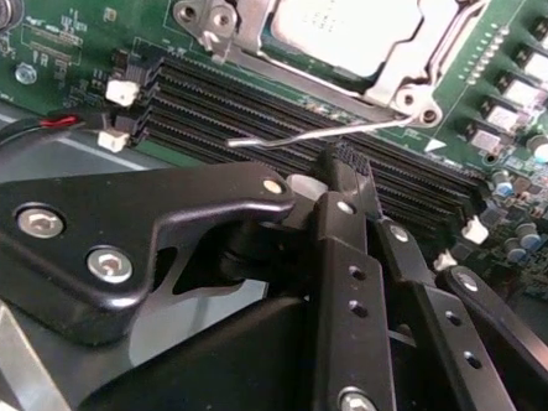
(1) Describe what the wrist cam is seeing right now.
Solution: A black multi-link gripper with silver screws is reaching over a green circuit board. Beyond it are a row of long black slots with white end clips and a processor socket with a metal frame and a thin bent lever. Small components line the right side, and a dark cable with a bit of red comes in at the left.
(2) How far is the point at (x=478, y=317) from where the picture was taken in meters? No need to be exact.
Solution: 0.11 m
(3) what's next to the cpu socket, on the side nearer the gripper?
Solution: a row of long black slots
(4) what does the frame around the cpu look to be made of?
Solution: silvery metal
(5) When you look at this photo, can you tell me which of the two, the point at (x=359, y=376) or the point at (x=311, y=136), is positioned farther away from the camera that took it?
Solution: The point at (x=311, y=136)
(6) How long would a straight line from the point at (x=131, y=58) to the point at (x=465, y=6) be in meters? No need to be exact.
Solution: 0.12 m
